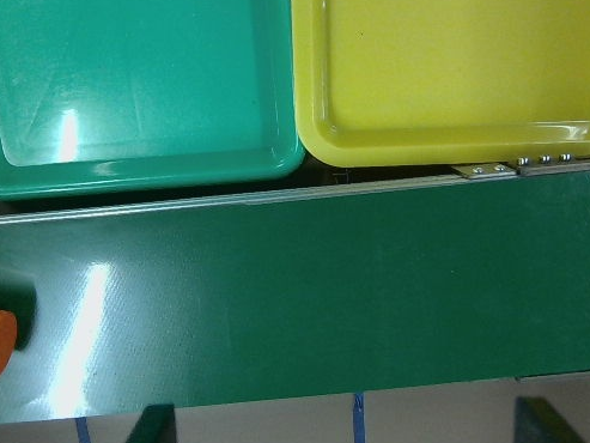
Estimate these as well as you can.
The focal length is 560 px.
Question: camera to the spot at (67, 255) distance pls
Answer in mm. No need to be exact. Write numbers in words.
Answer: three hundred seventy-eight millimetres

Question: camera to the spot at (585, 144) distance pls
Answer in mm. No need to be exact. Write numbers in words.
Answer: four hundred millimetres

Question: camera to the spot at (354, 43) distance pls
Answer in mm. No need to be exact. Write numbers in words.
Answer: four hundred five millimetres

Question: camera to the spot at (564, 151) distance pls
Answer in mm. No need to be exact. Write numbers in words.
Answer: four hundred three millimetres

